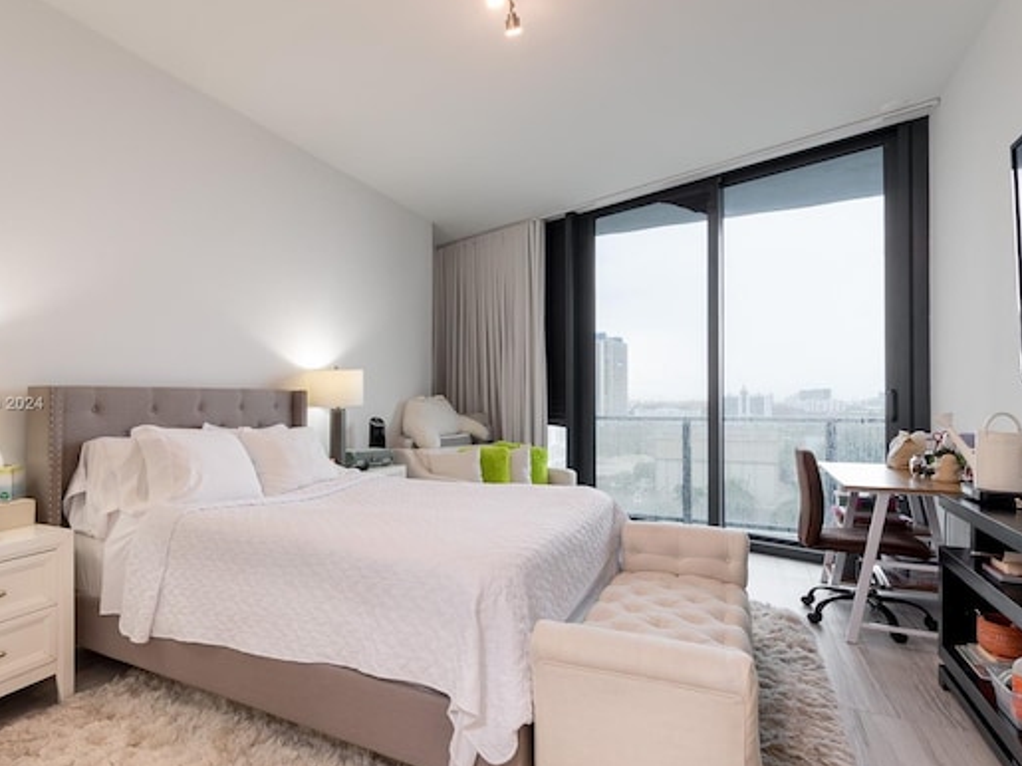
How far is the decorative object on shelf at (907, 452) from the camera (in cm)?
312.2
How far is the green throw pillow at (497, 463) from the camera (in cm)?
442.2
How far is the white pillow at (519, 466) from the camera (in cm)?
446.5
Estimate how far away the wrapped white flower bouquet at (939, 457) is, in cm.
274.2
